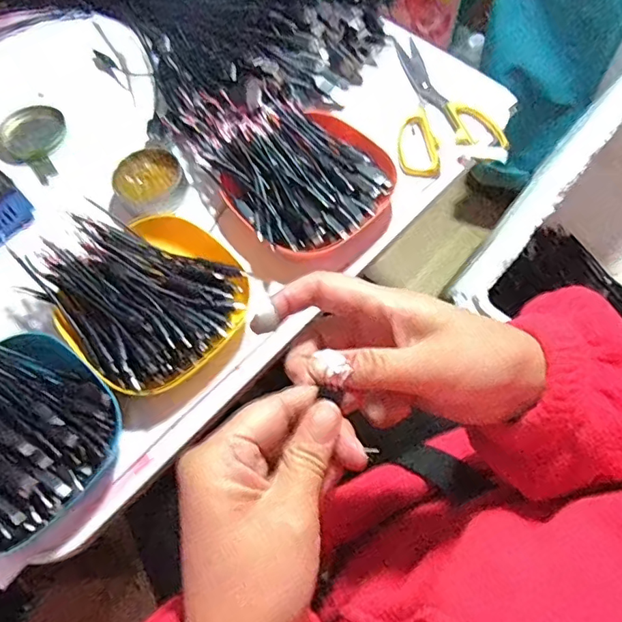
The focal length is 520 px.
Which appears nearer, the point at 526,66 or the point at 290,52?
the point at 290,52

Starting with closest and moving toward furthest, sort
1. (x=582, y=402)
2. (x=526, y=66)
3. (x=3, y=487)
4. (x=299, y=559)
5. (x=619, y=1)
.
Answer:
(x=299, y=559), (x=582, y=402), (x=3, y=487), (x=619, y=1), (x=526, y=66)

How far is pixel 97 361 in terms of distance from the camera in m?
0.39

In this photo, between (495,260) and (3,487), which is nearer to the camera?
(3,487)

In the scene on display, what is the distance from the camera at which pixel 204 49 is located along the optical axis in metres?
0.51

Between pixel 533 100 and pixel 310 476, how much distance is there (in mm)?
779

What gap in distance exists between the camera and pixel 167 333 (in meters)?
0.38

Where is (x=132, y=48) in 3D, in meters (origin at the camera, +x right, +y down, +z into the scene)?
(-0.193, -0.284, 0.560)

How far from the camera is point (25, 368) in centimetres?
39.2

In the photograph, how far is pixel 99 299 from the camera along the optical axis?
39.7 centimetres

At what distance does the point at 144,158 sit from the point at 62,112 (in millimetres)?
138

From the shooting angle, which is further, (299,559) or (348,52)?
(348,52)

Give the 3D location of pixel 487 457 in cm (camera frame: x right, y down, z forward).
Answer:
(10.4, 8.6, 30.5)

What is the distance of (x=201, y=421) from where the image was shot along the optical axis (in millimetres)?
408

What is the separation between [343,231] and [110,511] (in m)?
0.28

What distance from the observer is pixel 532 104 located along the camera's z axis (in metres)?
0.81

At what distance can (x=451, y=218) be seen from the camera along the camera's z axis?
3.511 feet

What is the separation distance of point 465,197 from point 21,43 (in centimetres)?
83.2

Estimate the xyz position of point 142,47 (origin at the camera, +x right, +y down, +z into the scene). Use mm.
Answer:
(-182, -284, 559)

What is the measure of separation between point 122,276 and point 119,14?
359 mm

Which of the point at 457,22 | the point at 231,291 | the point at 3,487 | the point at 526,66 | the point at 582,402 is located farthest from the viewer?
the point at 457,22

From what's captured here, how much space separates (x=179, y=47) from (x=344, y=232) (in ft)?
0.88

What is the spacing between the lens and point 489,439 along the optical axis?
30.1cm
